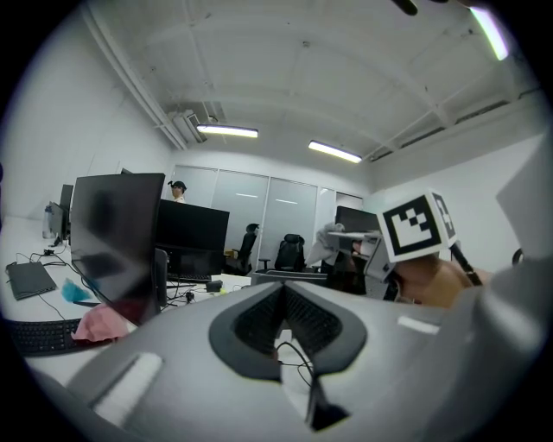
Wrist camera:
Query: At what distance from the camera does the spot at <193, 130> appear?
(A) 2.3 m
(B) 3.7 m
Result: A
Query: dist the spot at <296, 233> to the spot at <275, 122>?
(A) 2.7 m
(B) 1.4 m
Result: A
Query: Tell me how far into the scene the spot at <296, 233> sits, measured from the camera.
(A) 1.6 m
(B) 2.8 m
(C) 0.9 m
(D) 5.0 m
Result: B
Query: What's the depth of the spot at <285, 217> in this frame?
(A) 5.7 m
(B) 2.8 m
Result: B
